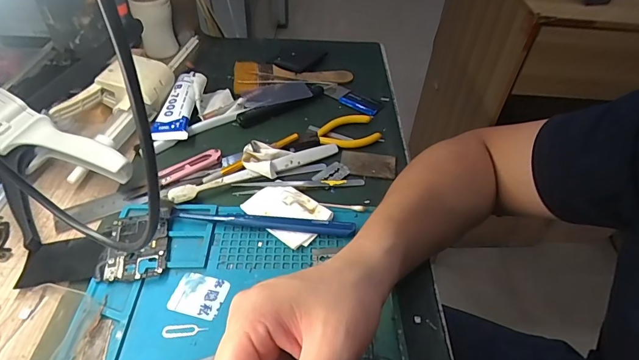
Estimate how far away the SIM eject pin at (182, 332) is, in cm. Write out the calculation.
Opposite edges: (161, 332), (208, 329)
True span parallel to the image plane: about 3.5 cm
Span in pixels = sqrt((208 - 161)^2 + (332 - 329)^2) = 47 px
Focal length: about 390 px
Distance = focal length * true span / span in pixels = 390 * 3.5 / 47 = 29.0 cm
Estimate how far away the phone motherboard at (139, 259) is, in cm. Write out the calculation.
Opposite edges: (95, 268), (166, 267)
True span parallel to the image plane: about 6.1 cm
Span in pixels = sqrt((166 - 95)^2 + (268 - 267)^2) = 71 px
Distance = focal length * true span / span in pixels = 390 * 6.1 / 71 = 33.5 cm
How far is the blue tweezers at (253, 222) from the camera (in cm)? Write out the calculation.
Opposite edges: (173, 216), (357, 230)
True span parallel to the image plane: about 17.0 cm
Span in pixels = sqrt((357 - 173)^2 + (230 - 216)^2) = 185 px
Distance = focal length * true span / span in pixels = 390 * 17.0 / 185 = 35.8 cm
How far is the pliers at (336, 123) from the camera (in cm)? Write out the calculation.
Opposite edges: (300, 135), (382, 134)
True span parallel to the image plane: about 9.7 cm
Span in pixels = sqrt((382 - 300)^2 + (135 - 134)^2) = 82 px
Distance = focal length * true span / span in pixels = 390 * 9.7 / 82 = 46.1 cm
